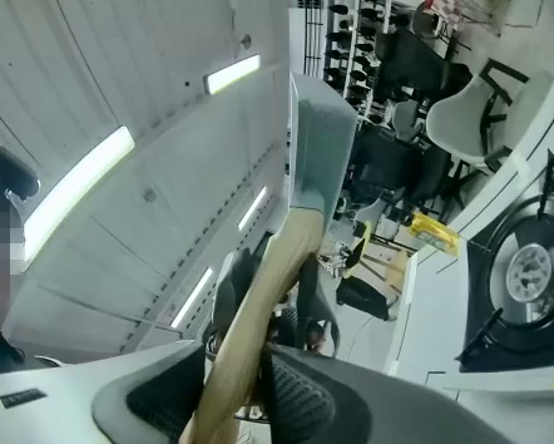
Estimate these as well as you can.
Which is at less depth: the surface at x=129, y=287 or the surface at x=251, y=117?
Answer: surface at x=129, y=287
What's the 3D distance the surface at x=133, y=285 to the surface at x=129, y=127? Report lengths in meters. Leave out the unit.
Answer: 1.9
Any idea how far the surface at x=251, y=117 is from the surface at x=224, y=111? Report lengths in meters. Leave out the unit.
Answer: 0.8
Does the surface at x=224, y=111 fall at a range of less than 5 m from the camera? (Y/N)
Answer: Y
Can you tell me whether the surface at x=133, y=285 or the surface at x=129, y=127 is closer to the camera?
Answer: surface at x=129, y=127
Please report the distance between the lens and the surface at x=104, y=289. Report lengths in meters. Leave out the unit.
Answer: 1.5
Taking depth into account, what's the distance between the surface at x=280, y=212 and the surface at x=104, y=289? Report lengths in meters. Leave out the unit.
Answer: 4.0
